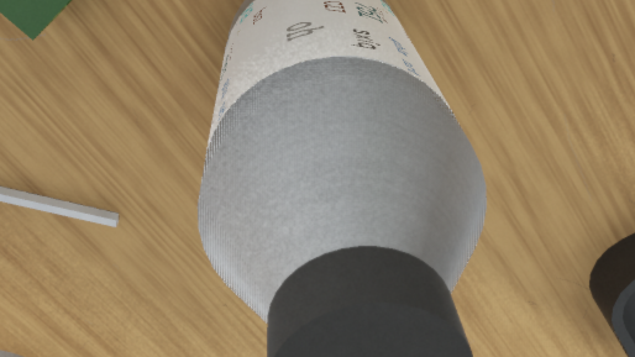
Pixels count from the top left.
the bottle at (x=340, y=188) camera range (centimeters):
11.0
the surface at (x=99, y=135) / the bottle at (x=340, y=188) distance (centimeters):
14.7
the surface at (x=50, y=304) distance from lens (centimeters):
26.7
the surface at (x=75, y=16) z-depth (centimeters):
21.1
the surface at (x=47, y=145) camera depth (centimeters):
23.3
